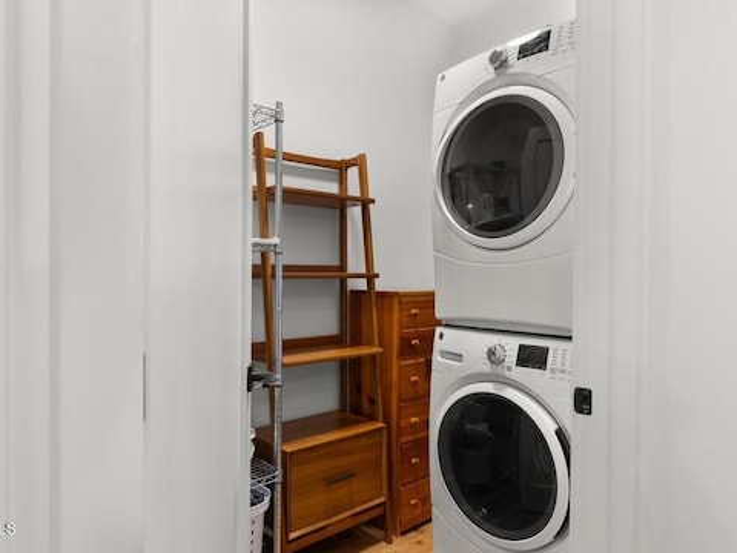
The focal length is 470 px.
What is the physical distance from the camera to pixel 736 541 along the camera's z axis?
69 cm

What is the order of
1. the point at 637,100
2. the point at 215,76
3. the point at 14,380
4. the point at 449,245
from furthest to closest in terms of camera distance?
1. the point at 449,245
2. the point at 637,100
3. the point at 215,76
4. the point at 14,380

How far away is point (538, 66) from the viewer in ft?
4.54

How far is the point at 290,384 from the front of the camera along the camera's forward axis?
2.19 m

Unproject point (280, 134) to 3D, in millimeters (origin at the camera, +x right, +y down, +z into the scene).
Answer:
(-327, -536, 1806)

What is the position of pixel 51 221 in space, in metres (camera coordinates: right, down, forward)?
(-0.20, -0.03, 0.31)

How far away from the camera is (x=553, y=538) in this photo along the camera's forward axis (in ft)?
4.11

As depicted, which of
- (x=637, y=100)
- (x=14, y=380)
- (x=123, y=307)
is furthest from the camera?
(x=637, y=100)

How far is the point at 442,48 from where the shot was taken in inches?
110

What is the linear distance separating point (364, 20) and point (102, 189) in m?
2.48

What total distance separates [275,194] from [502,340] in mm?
1053

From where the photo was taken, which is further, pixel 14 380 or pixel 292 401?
pixel 292 401

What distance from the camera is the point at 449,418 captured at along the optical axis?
1594 millimetres

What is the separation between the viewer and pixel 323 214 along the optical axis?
232 cm

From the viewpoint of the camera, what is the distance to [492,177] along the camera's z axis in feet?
5.13

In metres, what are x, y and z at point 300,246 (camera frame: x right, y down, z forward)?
(-0.31, -0.14, 2.25)

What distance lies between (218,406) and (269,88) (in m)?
1.81

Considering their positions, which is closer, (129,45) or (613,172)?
(129,45)

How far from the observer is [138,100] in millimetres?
378

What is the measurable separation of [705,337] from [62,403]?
84 centimetres

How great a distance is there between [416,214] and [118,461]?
243 centimetres

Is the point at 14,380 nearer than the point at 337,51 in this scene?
Yes

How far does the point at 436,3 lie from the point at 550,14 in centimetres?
65
